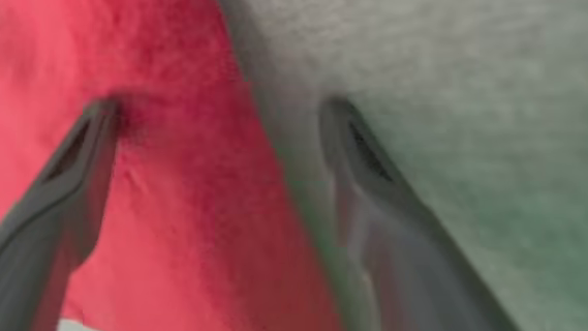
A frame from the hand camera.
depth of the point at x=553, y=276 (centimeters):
9.1
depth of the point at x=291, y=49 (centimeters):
10.9
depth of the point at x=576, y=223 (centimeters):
8.4
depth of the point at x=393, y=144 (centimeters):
10.2
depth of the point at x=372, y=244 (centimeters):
8.5
